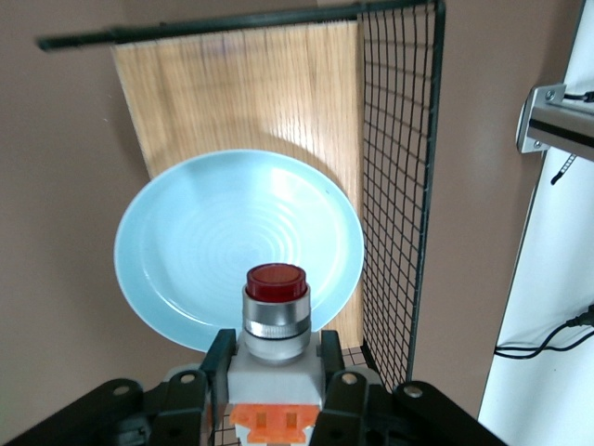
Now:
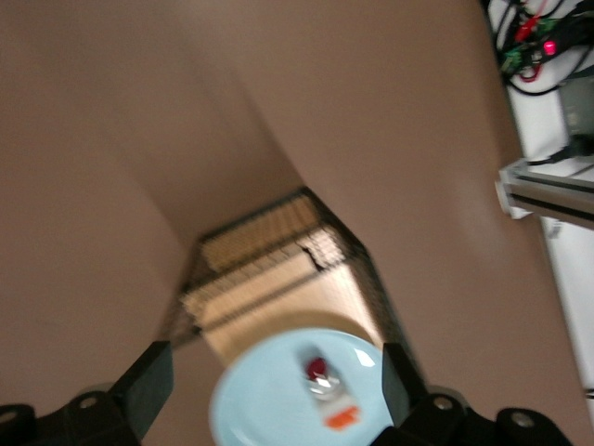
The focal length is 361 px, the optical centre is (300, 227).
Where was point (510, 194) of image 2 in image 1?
[530, 120]
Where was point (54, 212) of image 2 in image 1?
out of view
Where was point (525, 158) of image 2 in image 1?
[563, 85]
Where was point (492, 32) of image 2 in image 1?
out of view
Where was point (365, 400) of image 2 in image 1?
[311, 274]
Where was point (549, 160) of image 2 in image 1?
[584, 97]
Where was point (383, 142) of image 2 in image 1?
out of view
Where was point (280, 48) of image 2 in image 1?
out of view
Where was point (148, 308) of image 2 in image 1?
[64, 97]
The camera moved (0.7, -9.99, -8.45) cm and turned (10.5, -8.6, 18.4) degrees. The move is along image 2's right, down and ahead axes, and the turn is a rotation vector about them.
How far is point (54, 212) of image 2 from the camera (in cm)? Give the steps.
In image 1: out of view, so can't triangulate
Estimated depth: about 43.8 cm
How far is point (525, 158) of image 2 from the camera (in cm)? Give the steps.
In image 1: (563, 85)
Lens distortion: small
Corrected for the turn = (563, 85) rotated by (-10.5, 8.6, -18.4) degrees = (577, 59)
Disparity in y = 59 - 158 = -99 px
Pixels from centre = 59 - 227 = -168 px
Depth = (focal length * move down - pixels from centre * move ahead) / disparity = (361 * (-9.99) - (-168) * (-8.45)) / (-99) = (-3606.39 - 1419.6) / (-99) = -5025.99 / (-99) = 50.8 cm
